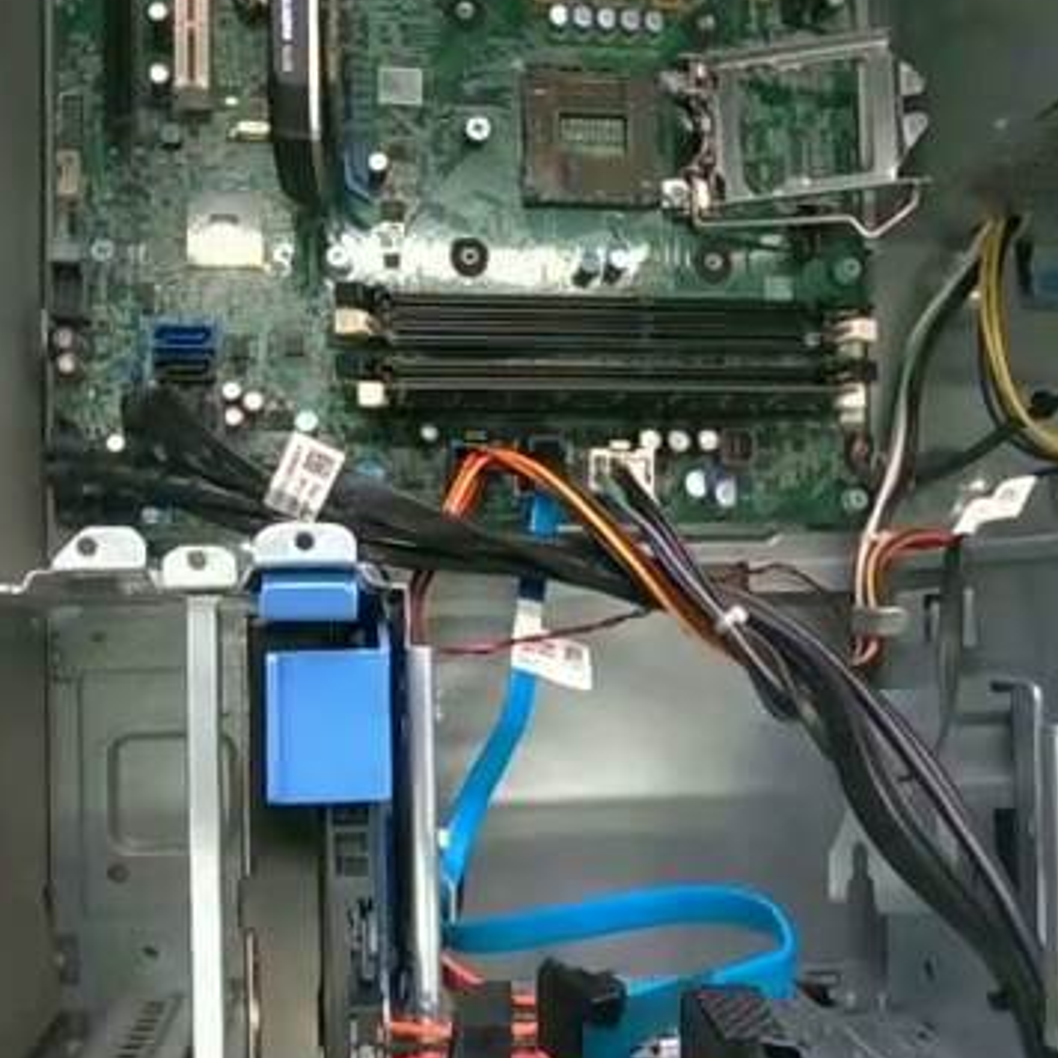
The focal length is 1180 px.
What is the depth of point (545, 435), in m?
0.344
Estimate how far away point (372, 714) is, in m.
0.206
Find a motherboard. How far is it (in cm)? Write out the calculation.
Location: (447, 156)
Edge pixels: (53, 184), (876, 194)
Size in pixels = sqrt((876 - 53)^2 + (194 - 184)^2) = 823 px
Actual size ≈ 23.9 cm
Distance = focal length * actual size / size in pixels = 1180 * 23.9 / 823 = 34.3 cm
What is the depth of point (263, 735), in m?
0.203
